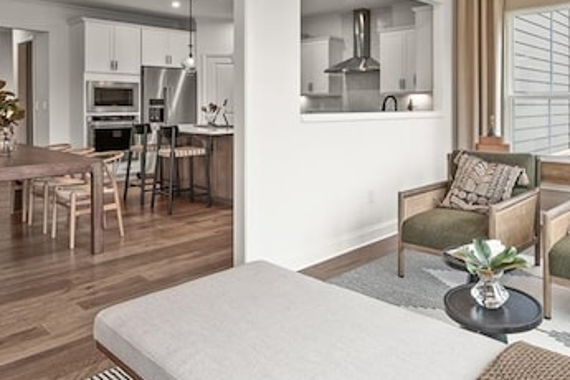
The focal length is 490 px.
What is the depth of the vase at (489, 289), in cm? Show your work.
Edge pixels: (470, 291), (508, 291)
Physical size ≈ 16.0 cm
Size in pixels = 508 − 470 = 38 px
Distance from the camera = focal length × physical size ÷ size in pixels = 490 × 16.0 ÷ 38 = 206.3 cm
